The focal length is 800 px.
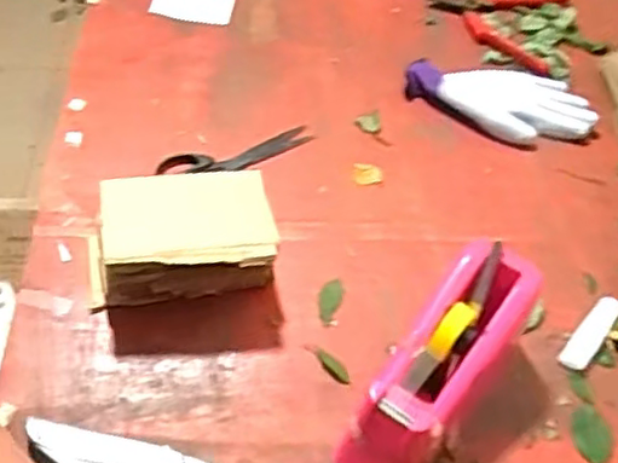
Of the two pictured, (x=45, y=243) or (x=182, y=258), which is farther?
(x=45, y=243)

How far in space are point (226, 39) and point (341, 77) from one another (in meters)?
0.149

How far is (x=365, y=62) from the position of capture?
89.4 centimetres

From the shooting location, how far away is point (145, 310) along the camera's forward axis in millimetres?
687

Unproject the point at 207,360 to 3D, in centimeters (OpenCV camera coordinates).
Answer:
(-8.6, 10.9, 67.3)

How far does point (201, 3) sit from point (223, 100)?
0.169 metres

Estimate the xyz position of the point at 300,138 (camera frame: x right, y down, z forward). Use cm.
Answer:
(-0.9, -9.8, 82.9)

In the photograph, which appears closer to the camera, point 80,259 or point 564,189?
point 80,259

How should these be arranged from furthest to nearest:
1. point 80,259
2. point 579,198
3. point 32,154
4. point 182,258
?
point 32,154, point 579,198, point 80,259, point 182,258

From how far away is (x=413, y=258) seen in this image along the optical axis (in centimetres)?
76.4

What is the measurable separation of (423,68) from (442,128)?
74mm

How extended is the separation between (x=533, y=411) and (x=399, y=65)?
41.4 centimetres

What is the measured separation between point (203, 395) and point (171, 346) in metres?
0.054

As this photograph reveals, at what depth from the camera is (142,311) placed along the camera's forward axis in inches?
27.03

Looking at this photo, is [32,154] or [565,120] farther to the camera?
[32,154]

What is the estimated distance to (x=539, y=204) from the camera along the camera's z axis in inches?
32.38

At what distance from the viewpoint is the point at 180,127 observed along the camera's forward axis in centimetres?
81.4

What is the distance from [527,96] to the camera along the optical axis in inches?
33.79

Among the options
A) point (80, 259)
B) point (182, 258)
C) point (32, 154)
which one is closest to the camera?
point (182, 258)

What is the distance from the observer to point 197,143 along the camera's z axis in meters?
0.804

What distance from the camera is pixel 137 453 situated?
594mm

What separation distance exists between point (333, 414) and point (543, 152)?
1.271 feet

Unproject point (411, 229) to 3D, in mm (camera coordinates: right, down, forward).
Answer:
(100, -3, 783)
